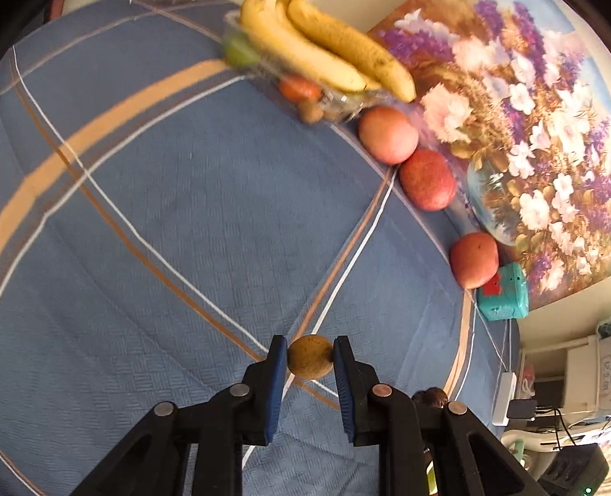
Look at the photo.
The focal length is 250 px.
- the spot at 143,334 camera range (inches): 4.4
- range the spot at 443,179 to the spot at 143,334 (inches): 12.4
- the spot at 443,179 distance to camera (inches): 10.0
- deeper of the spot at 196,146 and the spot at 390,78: spot at 390,78
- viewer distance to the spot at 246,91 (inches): 8.2
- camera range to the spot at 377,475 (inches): 6.0
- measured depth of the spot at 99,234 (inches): 4.5
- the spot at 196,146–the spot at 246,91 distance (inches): 3.6
